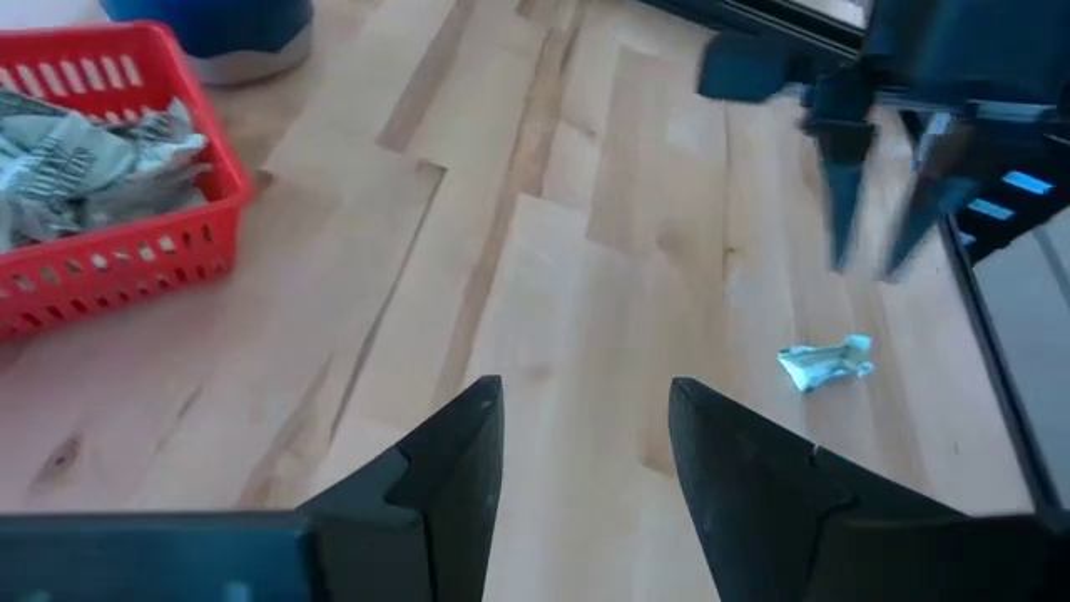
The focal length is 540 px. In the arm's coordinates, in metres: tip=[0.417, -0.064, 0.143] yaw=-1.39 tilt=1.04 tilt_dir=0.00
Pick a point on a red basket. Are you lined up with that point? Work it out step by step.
Red basket: at (109, 69)
Spot straight below the gripper: (466, 553)
Gap right in the picture ≈ -0.184 m
Gap up in the picture ≈ 0.174 m
Picture right, in the arm's axes = (cos(yaw), sin(yaw)) = (cos(-1.39), sin(-1.39)) = (0.180, -0.984)
Picture up, in the arm's axes = (-sin(yaw), cos(yaw)) = (0.984, 0.180)
Move = gap right × picture right + gap up × picture up = -0.184 × (0.180, -0.984) + 0.174 × (0.984, 0.180) = (0.138, 0.212) m
Goal = tip + move = (0.417, -0.064) + (0.138, 0.212) = (0.555, 0.148) m
Distance to move = √(0.138² + 0.212²) = 0.253 m
Lined up (within 0.02 m)? 0.253 ≥ 0.02, so no
